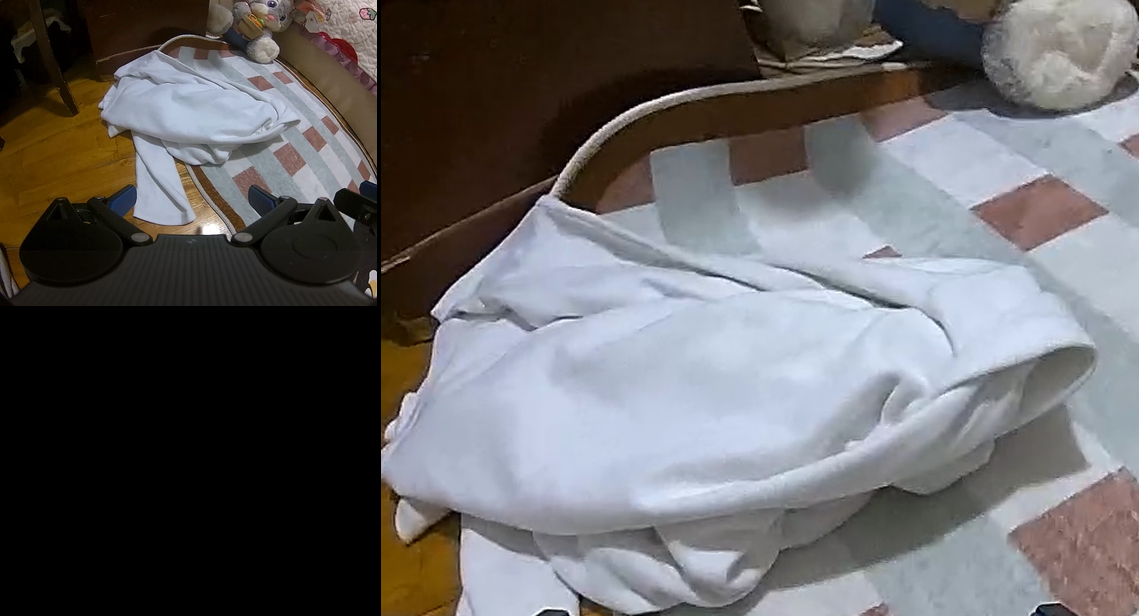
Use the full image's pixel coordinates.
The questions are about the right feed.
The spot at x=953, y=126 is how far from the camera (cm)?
68.1

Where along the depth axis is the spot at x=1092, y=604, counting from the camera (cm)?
32.6

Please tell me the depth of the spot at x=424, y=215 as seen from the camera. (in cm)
62.8

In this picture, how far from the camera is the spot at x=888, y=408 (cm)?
35.4

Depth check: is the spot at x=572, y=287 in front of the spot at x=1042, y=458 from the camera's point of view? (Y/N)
N

